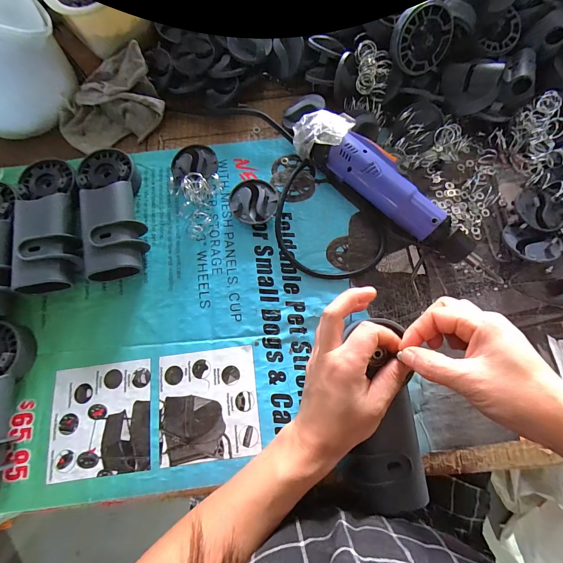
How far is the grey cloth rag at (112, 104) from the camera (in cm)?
37.7
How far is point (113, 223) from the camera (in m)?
0.311
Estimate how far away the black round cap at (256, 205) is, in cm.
34.7
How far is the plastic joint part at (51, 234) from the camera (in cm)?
32.3
